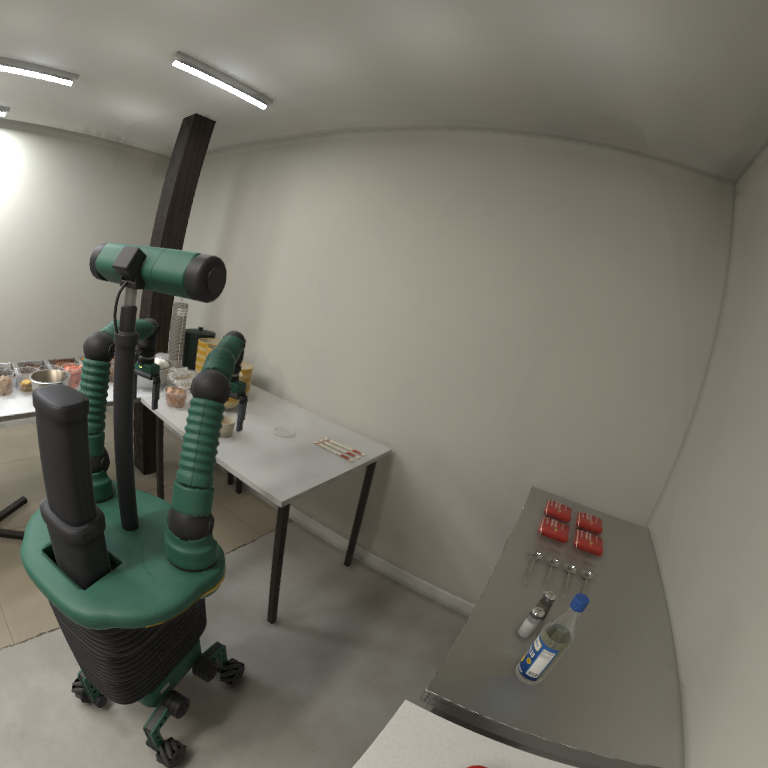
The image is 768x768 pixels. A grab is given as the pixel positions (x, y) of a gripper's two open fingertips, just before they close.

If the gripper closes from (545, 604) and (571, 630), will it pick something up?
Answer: No

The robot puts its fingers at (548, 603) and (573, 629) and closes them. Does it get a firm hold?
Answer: No

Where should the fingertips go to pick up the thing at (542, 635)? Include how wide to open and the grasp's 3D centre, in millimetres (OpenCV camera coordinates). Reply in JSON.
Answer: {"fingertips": [[562, 598], [582, 624]], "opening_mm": 72, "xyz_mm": [339, 410, 546]}

